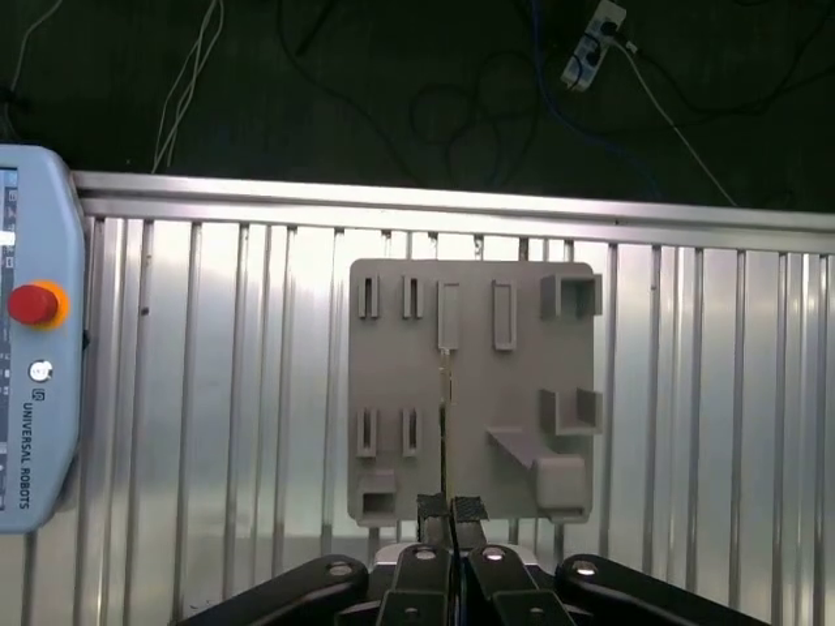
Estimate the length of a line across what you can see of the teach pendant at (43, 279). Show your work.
Real size ≈ 28.9 cm
Edges: (43, 148), (43, 524)
Size in pixels = 524 - 148 = 376 px
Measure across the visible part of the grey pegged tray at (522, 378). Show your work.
Real size ≈ 20.2 cm
Edges: (349, 393), (600, 393)
Size in pixels = 600 - 349 = 251 px
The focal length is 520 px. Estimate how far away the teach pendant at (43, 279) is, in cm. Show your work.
Depth = focal length · real size / size in pixels = 520 · 28.9 / 376 = 40.0 cm
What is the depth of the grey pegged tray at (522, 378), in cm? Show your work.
Depth = focal length · real size / size in pixels = 520 · 20.2 / 251 = 41.8 cm
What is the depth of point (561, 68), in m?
1.31
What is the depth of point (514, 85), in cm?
130.4
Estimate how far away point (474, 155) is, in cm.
129.4
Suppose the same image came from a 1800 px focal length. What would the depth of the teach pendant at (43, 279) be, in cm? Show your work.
Depth = focal length · real size / size in pixels = 1800 · 28.9 / 376 = 138.4 cm
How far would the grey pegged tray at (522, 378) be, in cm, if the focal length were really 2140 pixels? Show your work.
Depth = focal length · real size / size in pixels = 2140 · 20.2 / 251 = 172.2 cm
